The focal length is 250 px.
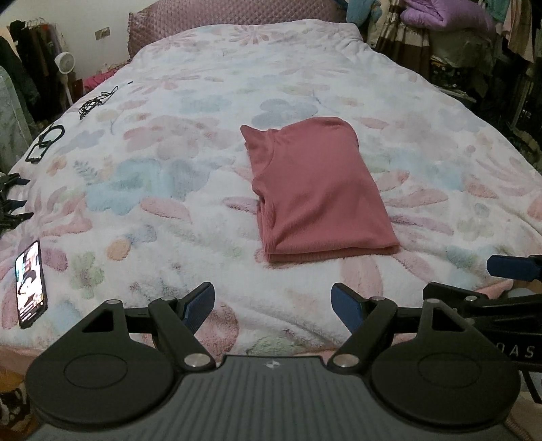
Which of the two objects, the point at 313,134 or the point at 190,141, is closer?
the point at 313,134

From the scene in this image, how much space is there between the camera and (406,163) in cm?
42.7

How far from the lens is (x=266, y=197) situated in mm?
316

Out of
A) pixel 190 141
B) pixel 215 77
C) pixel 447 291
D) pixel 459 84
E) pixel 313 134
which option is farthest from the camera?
pixel 459 84

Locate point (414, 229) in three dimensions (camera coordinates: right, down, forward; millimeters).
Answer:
(203, 4, 316)

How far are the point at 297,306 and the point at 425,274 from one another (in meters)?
0.159

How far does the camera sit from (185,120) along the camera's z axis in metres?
0.541

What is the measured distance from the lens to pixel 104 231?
0.963 feet

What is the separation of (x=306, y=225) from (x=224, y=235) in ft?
0.329

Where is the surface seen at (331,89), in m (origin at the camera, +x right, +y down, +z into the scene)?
(0.189, -0.432, 0.697)

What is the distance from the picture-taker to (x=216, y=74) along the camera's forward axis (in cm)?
83.5

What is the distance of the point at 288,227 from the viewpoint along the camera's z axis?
292 millimetres

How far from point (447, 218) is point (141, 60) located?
6.152 ft

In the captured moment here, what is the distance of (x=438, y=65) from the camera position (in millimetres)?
1251

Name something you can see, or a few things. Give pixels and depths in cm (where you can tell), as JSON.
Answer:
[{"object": "headboard", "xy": [230, 17], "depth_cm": 142.0}, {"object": "floral bedspread", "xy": [176, 176], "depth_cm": 39.5}, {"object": "pink-red garment", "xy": [318, 193], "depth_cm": 31.6}, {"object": "lit phone", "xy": [30, 288]}]

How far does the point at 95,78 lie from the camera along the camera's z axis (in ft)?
5.010

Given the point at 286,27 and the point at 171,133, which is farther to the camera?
the point at 286,27

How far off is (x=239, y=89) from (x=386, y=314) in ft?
2.564
